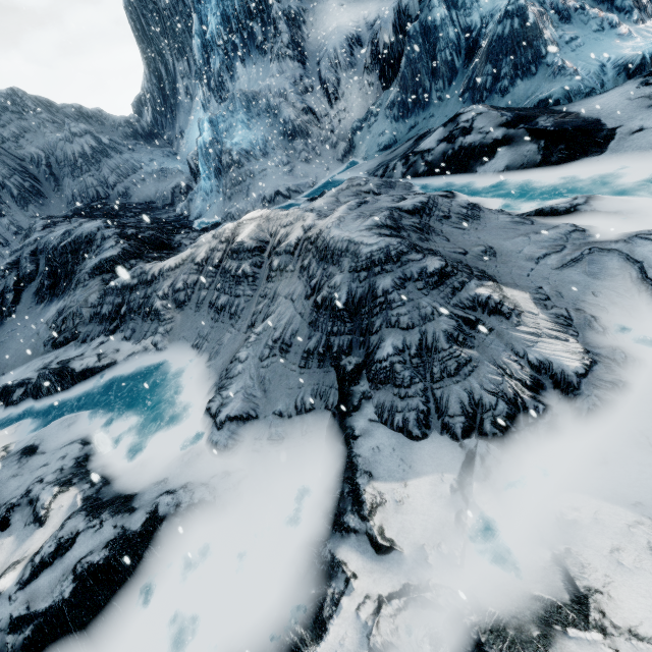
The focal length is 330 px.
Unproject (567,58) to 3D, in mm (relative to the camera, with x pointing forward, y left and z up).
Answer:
(11492, -8529, 9427)

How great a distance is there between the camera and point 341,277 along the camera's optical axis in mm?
5305

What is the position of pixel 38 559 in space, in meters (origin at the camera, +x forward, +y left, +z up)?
(4.17, 3.68, -2.99)

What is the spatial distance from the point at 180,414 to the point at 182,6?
38.7 m

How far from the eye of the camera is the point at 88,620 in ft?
12.1

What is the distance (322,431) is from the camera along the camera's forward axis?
4617 millimetres

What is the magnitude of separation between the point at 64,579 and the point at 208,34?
3039 centimetres

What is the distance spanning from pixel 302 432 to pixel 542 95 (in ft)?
43.5

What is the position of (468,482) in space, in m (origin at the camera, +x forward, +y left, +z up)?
(3.45, -1.50, -1.66)

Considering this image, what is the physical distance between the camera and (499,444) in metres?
3.60

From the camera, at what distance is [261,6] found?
838 inches

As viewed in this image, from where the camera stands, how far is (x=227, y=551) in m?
3.98

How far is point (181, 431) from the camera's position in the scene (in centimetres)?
590

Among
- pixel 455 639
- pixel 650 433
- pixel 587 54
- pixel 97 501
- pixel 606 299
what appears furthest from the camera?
pixel 587 54

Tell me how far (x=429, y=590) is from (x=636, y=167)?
8.98 meters

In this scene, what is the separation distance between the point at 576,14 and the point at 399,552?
18.6 meters

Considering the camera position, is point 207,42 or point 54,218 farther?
point 207,42

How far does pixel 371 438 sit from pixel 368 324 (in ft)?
5.34

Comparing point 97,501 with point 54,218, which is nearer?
point 97,501

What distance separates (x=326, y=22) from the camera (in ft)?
66.4

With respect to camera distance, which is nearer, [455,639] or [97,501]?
[455,639]

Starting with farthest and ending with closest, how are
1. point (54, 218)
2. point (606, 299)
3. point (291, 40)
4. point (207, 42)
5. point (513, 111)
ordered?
point (207, 42)
point (54, 218)
point (291, 40)
point (513, 111)
point (606, 299)

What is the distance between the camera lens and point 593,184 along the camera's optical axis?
719cm
